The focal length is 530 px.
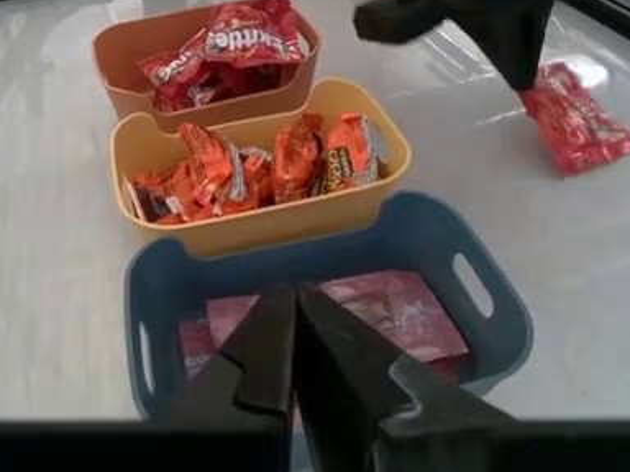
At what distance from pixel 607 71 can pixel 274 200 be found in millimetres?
329

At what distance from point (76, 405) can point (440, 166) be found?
0.884ft

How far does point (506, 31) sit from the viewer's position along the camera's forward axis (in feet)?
1.12

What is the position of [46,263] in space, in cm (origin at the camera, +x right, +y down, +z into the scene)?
(-16.0, 1.6, 30.3)

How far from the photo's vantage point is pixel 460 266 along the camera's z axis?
261mm

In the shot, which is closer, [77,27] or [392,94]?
[392,94]

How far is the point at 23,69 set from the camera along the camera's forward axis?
45.1cm

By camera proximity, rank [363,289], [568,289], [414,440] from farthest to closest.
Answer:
[568,289] → [363,289] → [414,440]

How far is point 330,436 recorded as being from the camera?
0.08m

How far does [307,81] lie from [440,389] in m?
0.32

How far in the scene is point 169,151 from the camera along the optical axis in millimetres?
327

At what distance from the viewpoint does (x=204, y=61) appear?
0.36 meters

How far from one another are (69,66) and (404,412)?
49.0cm

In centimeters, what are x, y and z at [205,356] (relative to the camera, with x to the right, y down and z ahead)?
(-5.3, 5.8, 25.4)

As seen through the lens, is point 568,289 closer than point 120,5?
Yes

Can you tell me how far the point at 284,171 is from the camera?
11.85 inches

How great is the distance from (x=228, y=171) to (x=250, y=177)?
0.01 m

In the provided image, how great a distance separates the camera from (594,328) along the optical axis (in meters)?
0.29

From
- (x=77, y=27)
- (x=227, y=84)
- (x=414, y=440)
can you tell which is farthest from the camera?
(x=77, y=27)

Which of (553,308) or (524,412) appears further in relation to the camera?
(553,308)

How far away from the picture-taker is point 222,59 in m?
0.35

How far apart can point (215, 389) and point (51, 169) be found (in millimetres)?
351

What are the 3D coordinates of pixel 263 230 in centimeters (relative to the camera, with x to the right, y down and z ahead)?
(-2.6, -0.3, 26.2)
